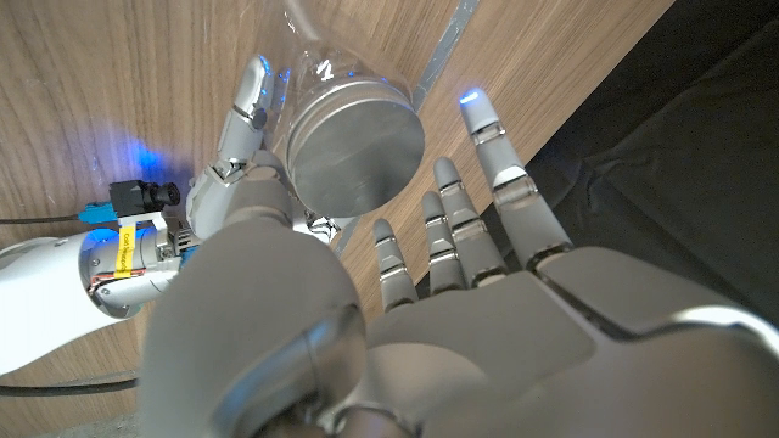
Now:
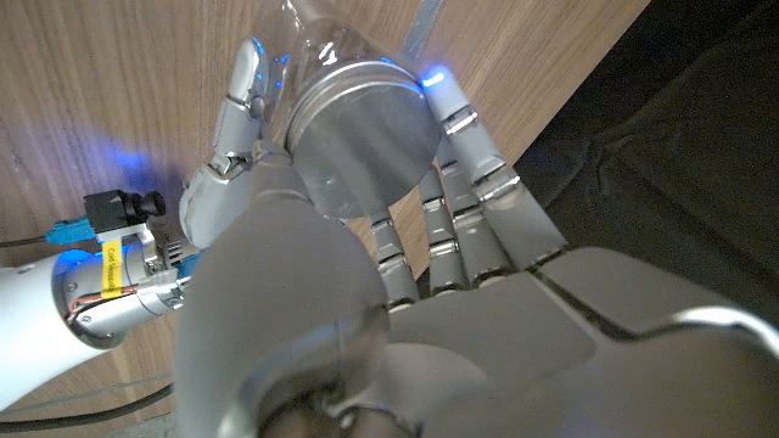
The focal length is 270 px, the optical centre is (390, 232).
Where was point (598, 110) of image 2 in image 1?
[590, 135]
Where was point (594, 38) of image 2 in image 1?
[588, 73]
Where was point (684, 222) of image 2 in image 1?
[661, 239]
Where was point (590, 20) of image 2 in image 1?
[584, 58]
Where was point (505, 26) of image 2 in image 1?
[510, 62]
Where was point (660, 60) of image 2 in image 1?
[645, 94]
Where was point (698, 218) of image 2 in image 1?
[672, 236]
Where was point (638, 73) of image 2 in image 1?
[626, 105]
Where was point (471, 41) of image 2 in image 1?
[480, 74]
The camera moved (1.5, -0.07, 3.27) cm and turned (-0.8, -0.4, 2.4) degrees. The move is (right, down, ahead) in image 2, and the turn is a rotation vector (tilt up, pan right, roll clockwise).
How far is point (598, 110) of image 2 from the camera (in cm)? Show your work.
Same point in image 1: (590, 135)
Lens distortion: small, but non-square pixels can throw off triangulation
Depth by eye ≈ 32.4 cm
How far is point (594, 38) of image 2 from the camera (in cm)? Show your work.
Same point in image 1: (588, 73)
Lens distortion: small, but non-square pixels can throw off triangulation
Depth by eye ≈ 27.3 cm
